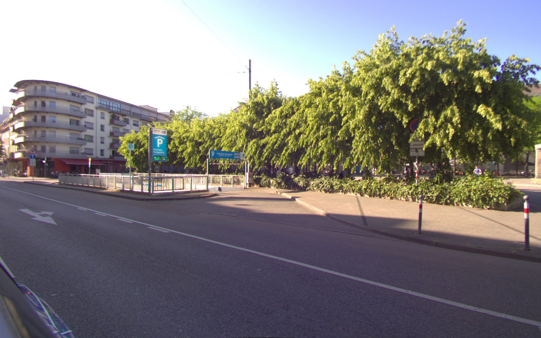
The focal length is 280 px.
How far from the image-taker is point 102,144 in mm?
65518

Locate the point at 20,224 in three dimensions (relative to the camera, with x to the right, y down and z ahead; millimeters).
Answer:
(-6836, 1516, 7823)

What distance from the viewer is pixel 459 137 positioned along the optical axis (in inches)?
464

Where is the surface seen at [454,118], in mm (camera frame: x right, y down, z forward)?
(7624, -1963, 11378)

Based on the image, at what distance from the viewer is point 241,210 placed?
11.4 m

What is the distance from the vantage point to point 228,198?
15.5 metres

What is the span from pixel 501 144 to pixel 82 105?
6988 cm

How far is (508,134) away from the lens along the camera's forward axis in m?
10.5

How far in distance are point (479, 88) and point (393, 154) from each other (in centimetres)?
429

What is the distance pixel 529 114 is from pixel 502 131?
3.54 ft

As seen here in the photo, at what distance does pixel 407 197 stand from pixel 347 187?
3.55 metres

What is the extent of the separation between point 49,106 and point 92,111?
882cm

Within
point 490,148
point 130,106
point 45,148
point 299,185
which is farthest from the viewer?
point 130,106

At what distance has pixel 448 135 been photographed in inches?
436

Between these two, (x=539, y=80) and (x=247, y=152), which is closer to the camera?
(x=539, y=80)

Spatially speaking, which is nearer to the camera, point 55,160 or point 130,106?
point 55,160

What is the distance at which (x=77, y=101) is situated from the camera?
57749mm

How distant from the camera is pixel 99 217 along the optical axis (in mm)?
9232

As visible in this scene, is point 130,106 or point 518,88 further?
point 130,106

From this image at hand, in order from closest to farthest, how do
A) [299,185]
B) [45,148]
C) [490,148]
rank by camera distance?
[490,148] < [299,185] < [45,148]

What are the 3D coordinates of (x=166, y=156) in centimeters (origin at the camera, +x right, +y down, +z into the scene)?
(-638, -73, 1792)

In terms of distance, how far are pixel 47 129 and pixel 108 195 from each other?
49653mm

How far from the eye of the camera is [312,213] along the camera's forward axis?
10.5 m
